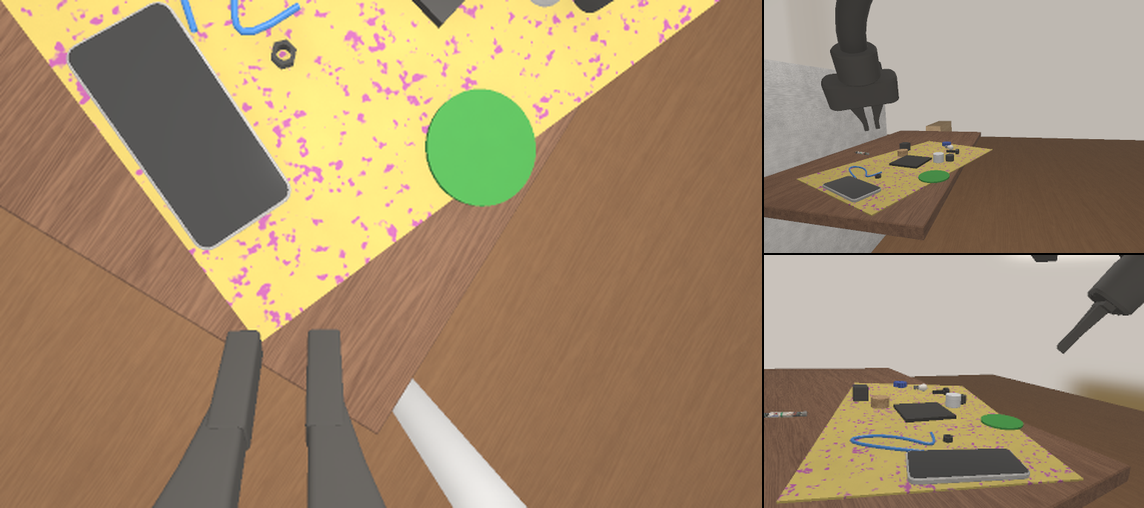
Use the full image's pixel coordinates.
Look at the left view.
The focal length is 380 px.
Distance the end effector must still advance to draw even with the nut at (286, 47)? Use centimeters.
Estimated 22.0cm.

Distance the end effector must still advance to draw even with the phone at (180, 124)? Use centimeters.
Estimated 17.8cm.

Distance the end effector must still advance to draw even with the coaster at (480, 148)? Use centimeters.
Estimated 19.7cm.

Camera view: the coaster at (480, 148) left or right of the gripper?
Should be right.

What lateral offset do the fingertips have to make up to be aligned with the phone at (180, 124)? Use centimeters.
8.2cm to the left, approximately.

